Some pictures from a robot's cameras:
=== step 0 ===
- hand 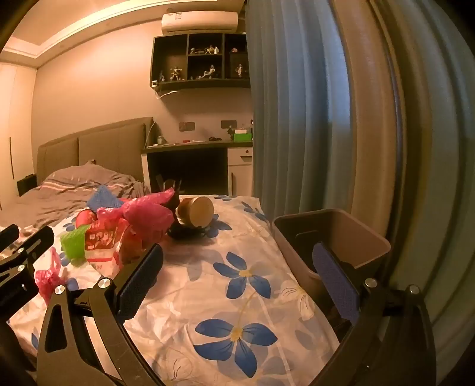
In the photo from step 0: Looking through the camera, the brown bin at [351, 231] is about 422 mm away.
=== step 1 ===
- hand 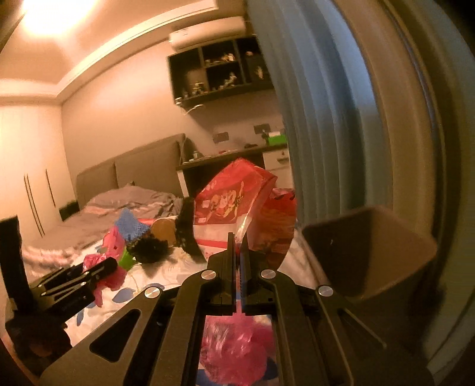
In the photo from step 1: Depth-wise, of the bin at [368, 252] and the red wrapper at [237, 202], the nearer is the red wrapper.
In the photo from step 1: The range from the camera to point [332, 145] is 663 mm.
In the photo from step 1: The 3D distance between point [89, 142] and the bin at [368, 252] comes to 3068 mm.
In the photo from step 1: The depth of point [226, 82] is 1590 mm.
